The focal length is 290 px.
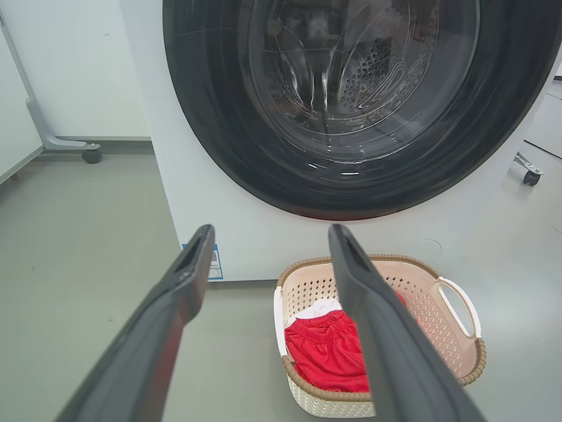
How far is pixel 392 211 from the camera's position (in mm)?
491

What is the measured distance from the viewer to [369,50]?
0.42 meters

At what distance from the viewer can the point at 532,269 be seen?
0.79 meters

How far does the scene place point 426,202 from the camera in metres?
0.52

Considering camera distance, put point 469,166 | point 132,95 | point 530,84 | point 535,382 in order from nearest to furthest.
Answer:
1. point 530,84
2. point 469,166
3. point 535,382
4. point 132,95

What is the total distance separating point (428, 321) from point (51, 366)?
2.276ft

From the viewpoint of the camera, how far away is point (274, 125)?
44.1 cm

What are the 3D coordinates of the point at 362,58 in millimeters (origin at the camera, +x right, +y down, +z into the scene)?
(121, -227, 431)

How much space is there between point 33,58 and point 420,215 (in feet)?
4.52

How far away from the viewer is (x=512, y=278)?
2.458 feet

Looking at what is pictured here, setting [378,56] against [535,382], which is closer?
[378,56]

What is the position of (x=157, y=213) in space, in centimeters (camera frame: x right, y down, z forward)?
(-39.2, 1.0, 88.6)

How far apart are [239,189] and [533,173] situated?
4.216 feet

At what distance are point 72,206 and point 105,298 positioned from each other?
17.33 inches

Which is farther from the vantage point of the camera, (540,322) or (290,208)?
(540,322)

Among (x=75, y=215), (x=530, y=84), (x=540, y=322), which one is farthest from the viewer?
(x=75, y=215)

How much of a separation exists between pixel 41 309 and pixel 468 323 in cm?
94.6

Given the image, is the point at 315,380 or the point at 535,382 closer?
the point at 315,380

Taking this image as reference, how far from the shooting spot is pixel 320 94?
1.508 feet

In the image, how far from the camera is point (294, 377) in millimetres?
350

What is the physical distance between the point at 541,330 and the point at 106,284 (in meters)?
1.01

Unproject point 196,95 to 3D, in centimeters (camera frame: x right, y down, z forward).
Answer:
(-11.4, -15.6, 38.6)

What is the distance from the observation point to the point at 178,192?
1.633ft
